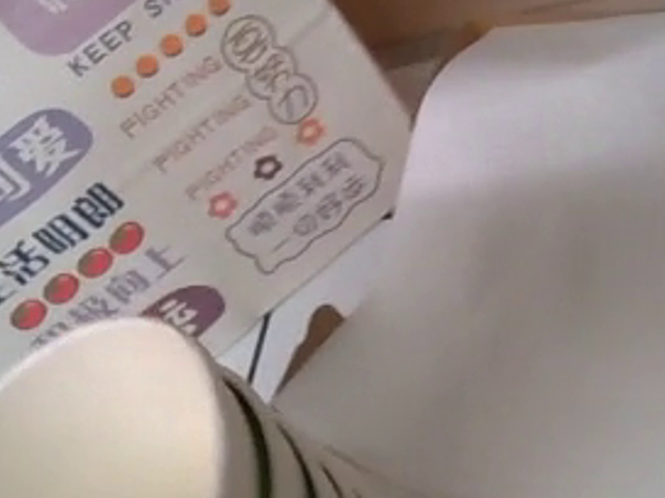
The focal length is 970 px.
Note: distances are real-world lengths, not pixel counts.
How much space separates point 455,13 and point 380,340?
23.0 cm

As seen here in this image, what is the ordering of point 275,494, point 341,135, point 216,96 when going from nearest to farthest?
point 275,494 → point 216,96 → point 341,135

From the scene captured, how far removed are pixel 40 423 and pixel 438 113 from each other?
20.1 centimetres

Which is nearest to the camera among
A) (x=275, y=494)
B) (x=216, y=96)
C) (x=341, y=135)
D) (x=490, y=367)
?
(x=275, y=494)

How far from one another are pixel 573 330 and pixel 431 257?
0.066 meters

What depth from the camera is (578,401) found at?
0.308 meters

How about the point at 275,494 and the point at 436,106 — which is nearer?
the point at 275,494

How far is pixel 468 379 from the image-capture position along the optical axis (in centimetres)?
33.1

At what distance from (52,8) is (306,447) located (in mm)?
182

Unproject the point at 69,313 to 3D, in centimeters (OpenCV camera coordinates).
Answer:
(-10.8, 2.6, 40.4)

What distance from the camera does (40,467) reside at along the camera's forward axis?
240mm

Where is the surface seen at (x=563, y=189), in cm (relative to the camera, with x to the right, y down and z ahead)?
(8.4, -2.2, 34.8)

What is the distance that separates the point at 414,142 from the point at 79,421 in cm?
18.9

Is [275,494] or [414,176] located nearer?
[275,494]

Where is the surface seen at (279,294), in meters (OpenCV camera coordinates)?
(-0.024, 0.020, 0.451)

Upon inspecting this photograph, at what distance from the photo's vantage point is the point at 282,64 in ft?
1.236

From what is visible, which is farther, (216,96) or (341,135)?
(341,135)

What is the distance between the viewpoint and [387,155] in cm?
43.2

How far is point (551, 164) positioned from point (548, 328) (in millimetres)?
63

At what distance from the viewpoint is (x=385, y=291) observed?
370mm

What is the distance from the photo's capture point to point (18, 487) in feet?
0.787

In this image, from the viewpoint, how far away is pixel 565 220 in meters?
0.344

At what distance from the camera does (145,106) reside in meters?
0.359
